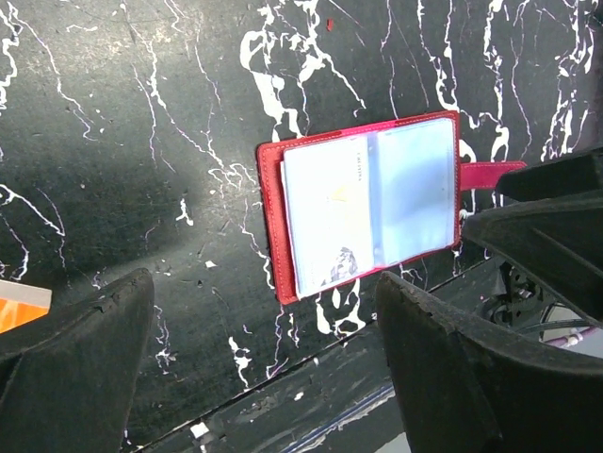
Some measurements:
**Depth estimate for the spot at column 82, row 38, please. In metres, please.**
That's 0.182 m.

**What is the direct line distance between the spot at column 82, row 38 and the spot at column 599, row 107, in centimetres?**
The distance is about 43.7 cm.

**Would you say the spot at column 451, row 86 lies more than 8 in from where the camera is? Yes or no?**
yes

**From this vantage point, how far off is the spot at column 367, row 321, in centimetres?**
Around 31.3 cm.

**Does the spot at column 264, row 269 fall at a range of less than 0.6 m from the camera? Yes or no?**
yes

